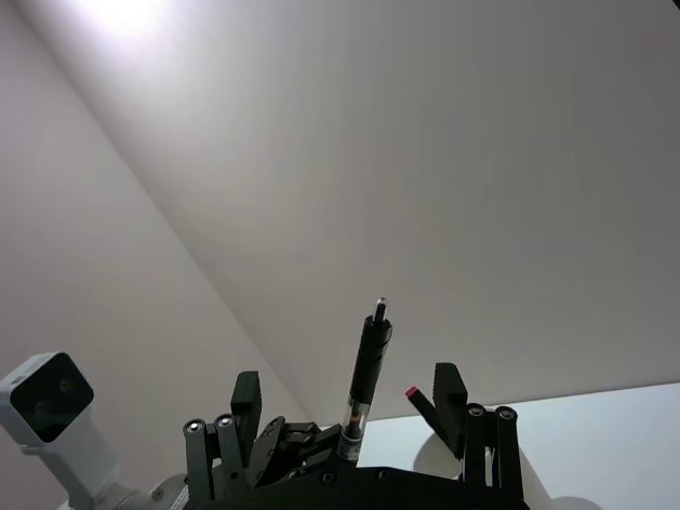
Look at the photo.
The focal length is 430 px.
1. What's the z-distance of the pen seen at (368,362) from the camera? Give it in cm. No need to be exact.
Approximately 19 cm.
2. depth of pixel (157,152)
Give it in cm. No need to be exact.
Approximately 88 cm.
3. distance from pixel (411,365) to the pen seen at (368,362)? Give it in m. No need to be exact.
Approximately 0.51 m.
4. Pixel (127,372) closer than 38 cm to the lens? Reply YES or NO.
NO.
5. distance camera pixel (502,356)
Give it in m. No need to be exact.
Approximately 0.54 m.
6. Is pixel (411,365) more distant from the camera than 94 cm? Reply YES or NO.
NO.
